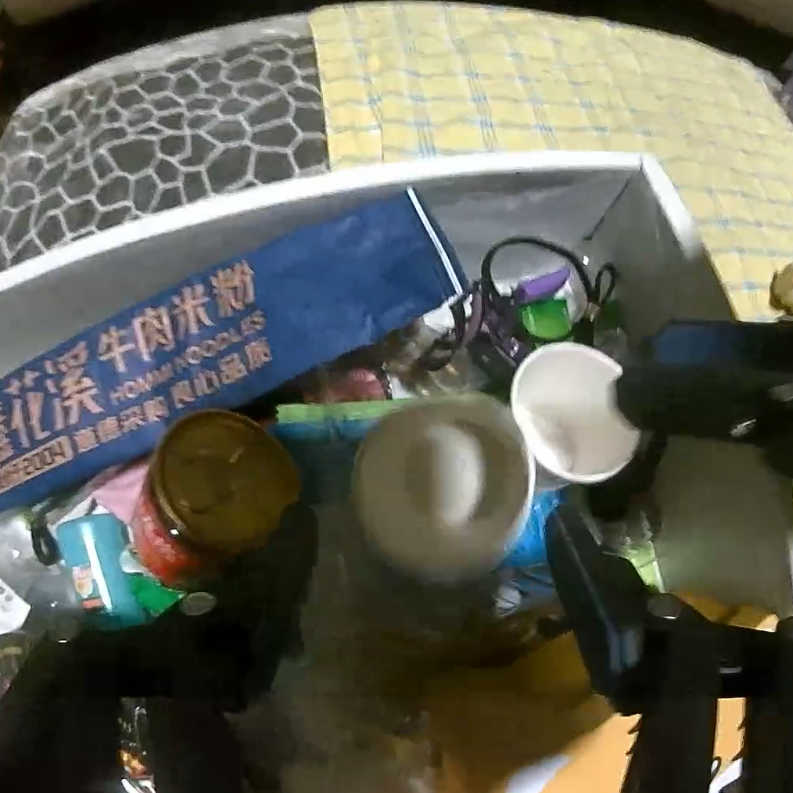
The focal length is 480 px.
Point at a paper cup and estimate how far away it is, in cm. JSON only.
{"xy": [569, 421], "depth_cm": 17.1}
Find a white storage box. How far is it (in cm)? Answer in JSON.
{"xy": [618, 209], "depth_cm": 20.4}
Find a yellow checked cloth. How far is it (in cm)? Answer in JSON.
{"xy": [413, 79], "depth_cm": 31.0}
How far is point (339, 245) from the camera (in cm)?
15.8
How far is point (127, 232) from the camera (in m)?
0.143
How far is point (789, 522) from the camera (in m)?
0.140
